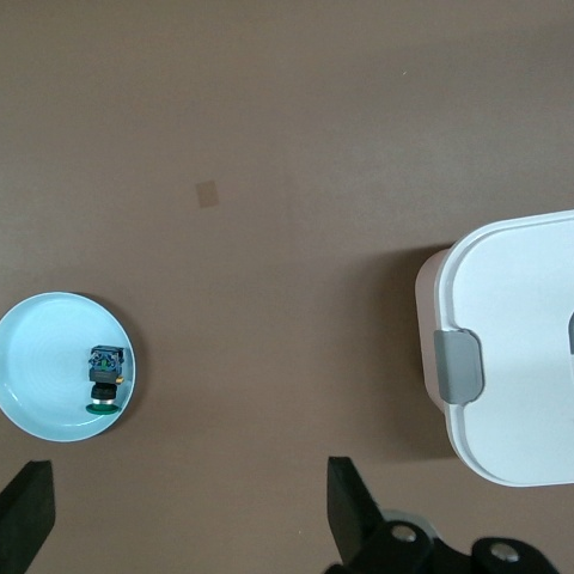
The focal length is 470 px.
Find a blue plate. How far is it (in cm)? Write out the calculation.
Location: (34, 371)
Opposite edges: (60, 292), (60, 441)
Apparent span = 441 − 292 = 149 px
True span ≈ 18.5 cm
Distance = focal length × true span / apparent span = 470 × 18.5 / 149 = 58.4 cm
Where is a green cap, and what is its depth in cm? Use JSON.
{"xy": [103, 409], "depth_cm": 54.6}
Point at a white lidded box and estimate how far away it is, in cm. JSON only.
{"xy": [524, 347], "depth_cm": 39.1}
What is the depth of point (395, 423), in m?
0.559
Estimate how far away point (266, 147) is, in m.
0.543
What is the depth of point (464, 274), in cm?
38.8
